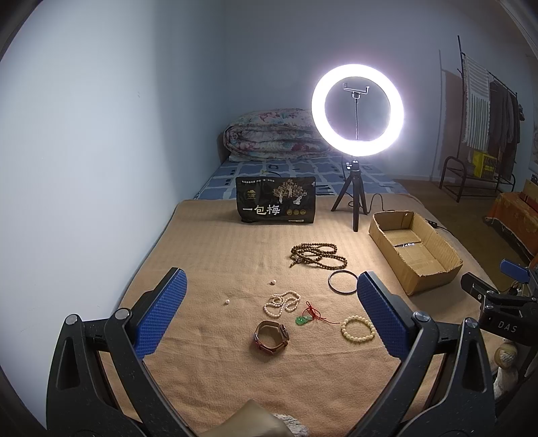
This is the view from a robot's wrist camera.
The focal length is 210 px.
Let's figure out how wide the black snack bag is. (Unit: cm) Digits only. 13.1
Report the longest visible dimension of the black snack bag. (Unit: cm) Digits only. 23.3
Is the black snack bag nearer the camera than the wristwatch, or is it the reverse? wristwatch
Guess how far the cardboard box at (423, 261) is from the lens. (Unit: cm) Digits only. 41.7
